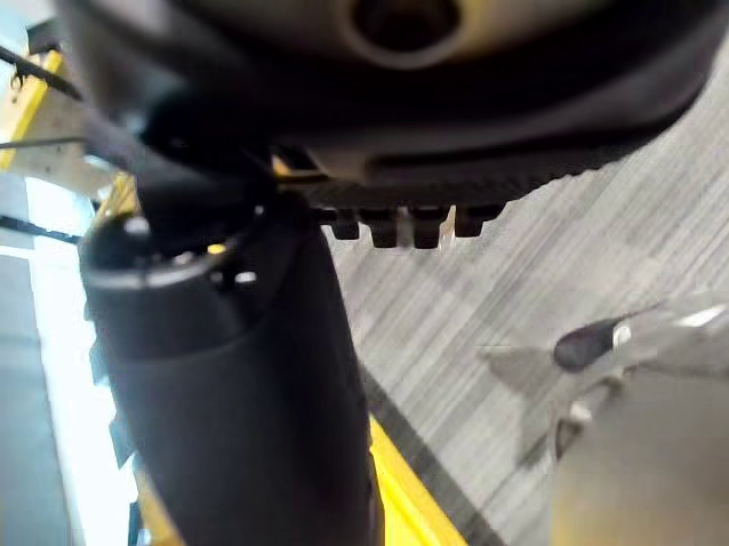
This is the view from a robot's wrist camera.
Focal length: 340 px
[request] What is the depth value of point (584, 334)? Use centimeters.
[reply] I'd estimate 50.0 centimeters.
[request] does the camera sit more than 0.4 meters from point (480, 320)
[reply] Yes
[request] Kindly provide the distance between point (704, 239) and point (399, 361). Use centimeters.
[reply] It's about 52.1 centimeters.
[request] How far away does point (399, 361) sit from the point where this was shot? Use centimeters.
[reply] Approximately 68.4 centimeters.
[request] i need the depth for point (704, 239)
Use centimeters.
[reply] It's roughly 48.4 centimeters from the lens.
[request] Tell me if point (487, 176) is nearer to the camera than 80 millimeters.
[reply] Yes
